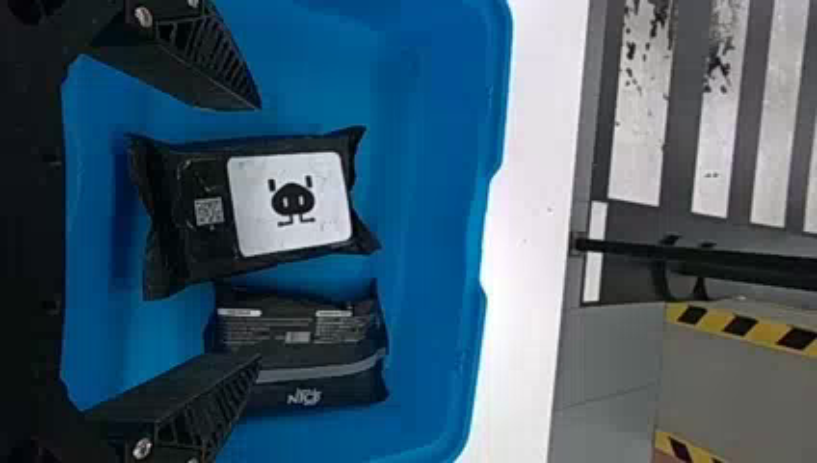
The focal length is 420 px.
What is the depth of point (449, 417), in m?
0.28
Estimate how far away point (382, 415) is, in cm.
29.6
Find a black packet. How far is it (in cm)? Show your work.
Position in the image: (247, 197)
Endpoints: (151, 216), (348, 195)
Size in pixels = sqrt((348 - 151)^2 + (216 - 195)^2) = 198 px
True size ≈ 10.9 cm
Distance from the camera = focal length * true size / size in pixels = 420 * 10.9 / 198 = 23.1 cm
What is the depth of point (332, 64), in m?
0.29
